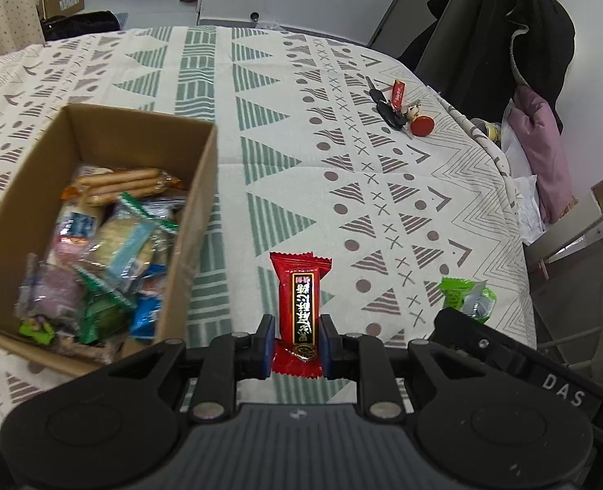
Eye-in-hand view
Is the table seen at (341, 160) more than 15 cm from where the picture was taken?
Yes
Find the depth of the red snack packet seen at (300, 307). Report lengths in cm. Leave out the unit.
15.0
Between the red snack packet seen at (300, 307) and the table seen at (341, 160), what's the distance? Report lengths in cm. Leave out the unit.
27.5
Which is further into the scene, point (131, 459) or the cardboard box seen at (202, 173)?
cardboard box seen at (202, 173)
